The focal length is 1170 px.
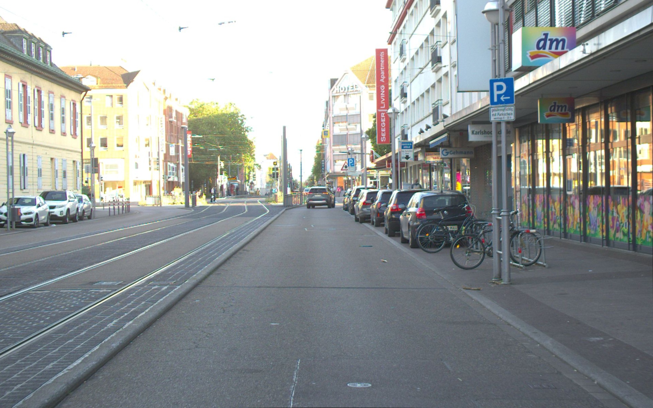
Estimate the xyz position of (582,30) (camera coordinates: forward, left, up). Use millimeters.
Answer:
(27941, -6193, 4038)

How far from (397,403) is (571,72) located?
1436cm

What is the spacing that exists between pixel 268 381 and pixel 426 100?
63.0 metres

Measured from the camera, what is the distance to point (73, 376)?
910cm

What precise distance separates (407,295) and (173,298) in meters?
3.69

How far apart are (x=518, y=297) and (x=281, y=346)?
5.79 m

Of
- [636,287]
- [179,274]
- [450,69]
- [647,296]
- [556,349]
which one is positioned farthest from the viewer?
[450,69]

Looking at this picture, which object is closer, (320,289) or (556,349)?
(556,349)

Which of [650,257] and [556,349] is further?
[650,257]

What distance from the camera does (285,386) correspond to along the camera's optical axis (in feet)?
30.2

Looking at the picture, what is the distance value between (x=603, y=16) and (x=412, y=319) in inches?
550

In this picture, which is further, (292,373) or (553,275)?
(553,275)

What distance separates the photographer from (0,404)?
795 cm

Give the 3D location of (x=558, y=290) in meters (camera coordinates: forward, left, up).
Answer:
(17.09, -3.44, -1.33)

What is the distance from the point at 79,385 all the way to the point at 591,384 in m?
4.09

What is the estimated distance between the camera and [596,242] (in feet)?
89.1

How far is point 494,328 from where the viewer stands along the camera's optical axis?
13227mm

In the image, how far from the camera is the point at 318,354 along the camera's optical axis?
11.1 meters

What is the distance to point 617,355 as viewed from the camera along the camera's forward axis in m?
10.8

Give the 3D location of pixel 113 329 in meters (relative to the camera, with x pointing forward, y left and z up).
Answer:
(12.02, 2.17, -1.33)

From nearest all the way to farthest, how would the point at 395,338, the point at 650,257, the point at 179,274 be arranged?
the point at 395,338 < the point at 179,274 < the point at 650,257

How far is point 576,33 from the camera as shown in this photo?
25.5m

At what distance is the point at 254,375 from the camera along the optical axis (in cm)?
976
